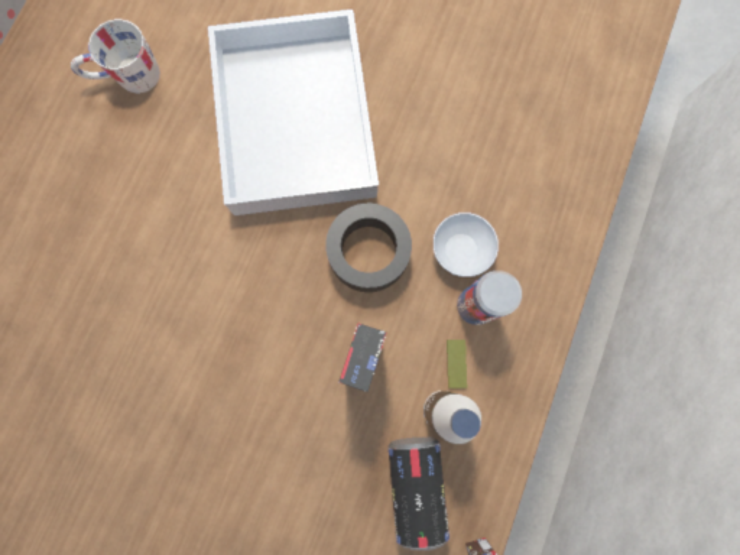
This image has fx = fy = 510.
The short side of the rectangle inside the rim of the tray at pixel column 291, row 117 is 8 inches.
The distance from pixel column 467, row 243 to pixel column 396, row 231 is 4 inches.
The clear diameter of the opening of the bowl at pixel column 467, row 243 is 3 inches.
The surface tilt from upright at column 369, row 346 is 90 deg.
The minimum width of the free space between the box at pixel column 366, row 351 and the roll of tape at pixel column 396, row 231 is 2 inches.
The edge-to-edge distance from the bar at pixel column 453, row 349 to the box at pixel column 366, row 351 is 4 inches.
